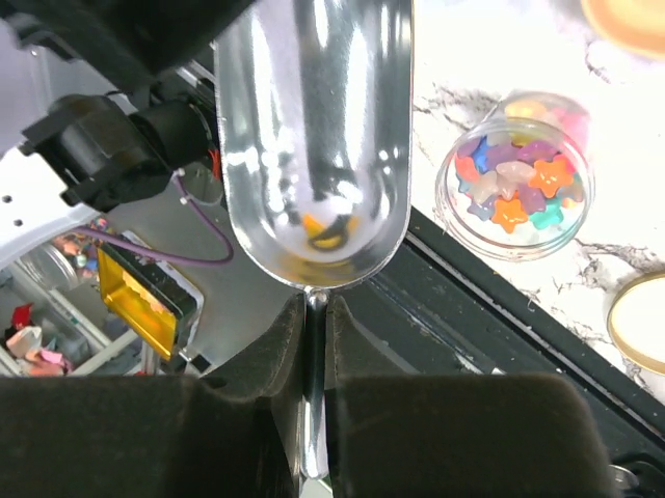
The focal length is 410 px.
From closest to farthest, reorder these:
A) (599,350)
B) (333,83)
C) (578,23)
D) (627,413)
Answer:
1. (333,83)
2. (578,23)
3. (599,350)
4. (627,413)

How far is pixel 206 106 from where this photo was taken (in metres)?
0.399

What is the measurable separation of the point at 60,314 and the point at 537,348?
6.985 ft

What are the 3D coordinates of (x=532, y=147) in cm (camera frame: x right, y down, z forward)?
(11.0, -5.8, 22.6)

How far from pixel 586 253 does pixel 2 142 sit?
0.746m

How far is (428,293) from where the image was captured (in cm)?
37.8

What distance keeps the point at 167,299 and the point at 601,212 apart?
1.771 feet

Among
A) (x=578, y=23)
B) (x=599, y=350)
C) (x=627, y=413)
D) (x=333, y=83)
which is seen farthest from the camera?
(x=627, y=413)

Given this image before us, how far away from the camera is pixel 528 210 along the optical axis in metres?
0.242

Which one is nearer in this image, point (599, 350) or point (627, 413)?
point (599, 350)

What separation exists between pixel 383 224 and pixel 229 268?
438 millimetres

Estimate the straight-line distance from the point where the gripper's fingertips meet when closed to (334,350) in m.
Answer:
0.057

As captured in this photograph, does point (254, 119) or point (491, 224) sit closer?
point (254, 119)

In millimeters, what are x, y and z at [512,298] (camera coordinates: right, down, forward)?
(146, 39, 333)

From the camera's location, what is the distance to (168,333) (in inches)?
28.41

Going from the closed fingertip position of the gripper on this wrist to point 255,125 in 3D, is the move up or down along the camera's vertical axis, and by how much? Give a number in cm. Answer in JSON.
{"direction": "up", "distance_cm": 6.0}

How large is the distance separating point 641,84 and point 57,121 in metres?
0.385

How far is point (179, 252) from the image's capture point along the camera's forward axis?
59.9 cm

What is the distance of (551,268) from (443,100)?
0.478ft

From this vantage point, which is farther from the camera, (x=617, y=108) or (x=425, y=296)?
(x=425, y=296)

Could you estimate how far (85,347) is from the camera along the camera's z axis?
1.849 m

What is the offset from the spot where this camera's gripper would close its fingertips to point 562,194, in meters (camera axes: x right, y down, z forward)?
(0.133, -0.051, 0.076)

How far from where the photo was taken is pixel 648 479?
0.343 meters

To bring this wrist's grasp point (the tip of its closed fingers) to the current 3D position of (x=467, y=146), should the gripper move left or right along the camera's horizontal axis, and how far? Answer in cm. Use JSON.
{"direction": "right", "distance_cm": 8.5}

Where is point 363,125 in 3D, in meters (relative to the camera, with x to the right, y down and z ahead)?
(0.009, -0.039, 0.127)

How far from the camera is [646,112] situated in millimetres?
221

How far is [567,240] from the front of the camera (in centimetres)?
22.1
